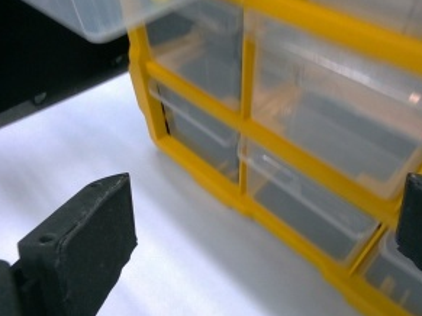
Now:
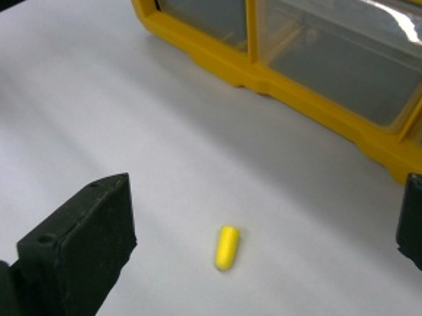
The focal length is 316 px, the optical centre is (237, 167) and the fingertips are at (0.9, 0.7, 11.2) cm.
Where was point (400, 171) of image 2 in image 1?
[353, 298]
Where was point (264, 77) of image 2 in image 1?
[250, 207]
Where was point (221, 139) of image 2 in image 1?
[213, 255]
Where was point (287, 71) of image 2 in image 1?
[268, 206]
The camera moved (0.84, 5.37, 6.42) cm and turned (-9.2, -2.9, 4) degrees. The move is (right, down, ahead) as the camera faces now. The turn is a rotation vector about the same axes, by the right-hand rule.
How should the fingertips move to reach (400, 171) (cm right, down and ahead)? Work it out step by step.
Same point in image 1: (353, 298)
Lens distortion: small
Without the rotation = (353, 298) rotated by (9.2, 2.9, -4) degrees = (372, 235)
Disparity in y = 235 - 171 = 64 px
Pixels from centre = 235 - 167 = 68 px
Depth = (focal length × move down - pixels from centre × move ahead) / disparity = (316 × 5.37 - 68 × 6.42) / 64 = (1696.92 - 436.56) / 64 = 1260.36 / 64 = 19.7 cm
Right of the camera = (x - centre x) × depth / focal length = (400 - 237) × 19.7 / 316 = 10.2 cm
Down from the camera = (y - centre y) × depth / focal length = (171 - 167) × 19.7 / 316 = 0.2 cm
Offset = (right, down, depth) - fingertips = (10.2, 0.2, 19.7) - (0.9, 0.7, 11.2) = (9.3, -0.5, 8.5) cm
Is that point where the fingertips would close? no
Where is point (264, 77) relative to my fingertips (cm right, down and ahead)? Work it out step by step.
Same point in image 1: (250, 207)
Lens distortion: small
Without the rotation = (250, 207) rotated by (9.2, 2.9, -4) degrees = (267, 155)
Disparity in y = 155 - 77 = 78 px
Pixels from centre = 155 - 167 = -12 px
Depth = (focal length × move down - pixels from centre × move ahead) / disparity = (316 × 5.37 - (-12) × 6.42) / 78 = (1696.92 - (-77.04)) / 78 = 1773.96 / 78 = 22.7 cm
Right of the camera = (x - centre x) × depth / focal length = (264 - 237) × 22.7 / 316 = 1.9 cm
Down from the camera = (y - centre y) × depth / focal length = (77 - 167) × 22.7 / 316 = -6.5 cm
Offset = (right, down, depth) - fingertips = (1.9, -6.5, 22.7) - (0.9, 0.7, 11.2) = (1.0, -7.2, 11.5) cm
Is that point where the fingertips would close? no
